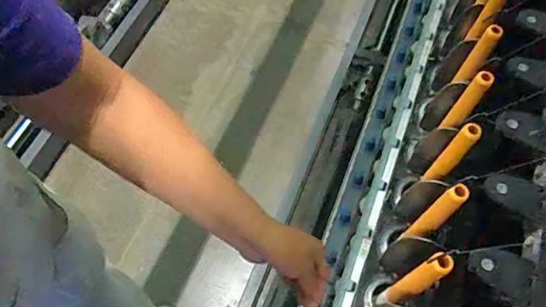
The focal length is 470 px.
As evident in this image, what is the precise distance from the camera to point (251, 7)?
67.78 inches

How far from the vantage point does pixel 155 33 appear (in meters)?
1.682

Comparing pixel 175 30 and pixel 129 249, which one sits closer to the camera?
pixel 129 249

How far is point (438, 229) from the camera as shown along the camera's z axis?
46.3 centimetres

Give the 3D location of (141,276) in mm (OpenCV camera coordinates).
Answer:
(-348, 327, 1257)

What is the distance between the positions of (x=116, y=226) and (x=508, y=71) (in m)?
1.088

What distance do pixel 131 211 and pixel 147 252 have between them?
12.5 cm

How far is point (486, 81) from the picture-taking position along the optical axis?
0.491m

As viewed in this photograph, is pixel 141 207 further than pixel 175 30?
No

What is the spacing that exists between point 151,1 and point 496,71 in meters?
1.399

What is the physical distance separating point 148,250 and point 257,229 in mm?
889

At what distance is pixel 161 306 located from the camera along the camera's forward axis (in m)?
1.218

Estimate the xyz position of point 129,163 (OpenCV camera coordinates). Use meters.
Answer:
(-0.132, 0.009, 0.436)

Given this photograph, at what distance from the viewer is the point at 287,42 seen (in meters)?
1.676

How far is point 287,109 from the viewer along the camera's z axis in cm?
162.2

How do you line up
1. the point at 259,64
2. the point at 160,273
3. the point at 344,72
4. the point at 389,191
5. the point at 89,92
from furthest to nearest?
1. the point at 259,64
2. the point at 344,72
3. the point at 160,273
4. the point at 389,191
5. the point at 89,92

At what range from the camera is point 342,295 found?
0.557 metres

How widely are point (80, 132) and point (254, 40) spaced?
132.9 centimetres

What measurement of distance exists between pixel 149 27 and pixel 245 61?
0.357 meters

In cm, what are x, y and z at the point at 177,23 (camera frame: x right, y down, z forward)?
(-34.0, -46.0, 168.1)

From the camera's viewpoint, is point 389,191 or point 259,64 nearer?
point 389,191

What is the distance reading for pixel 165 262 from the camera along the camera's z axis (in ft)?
4.255

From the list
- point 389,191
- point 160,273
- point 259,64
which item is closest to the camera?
point 389,191
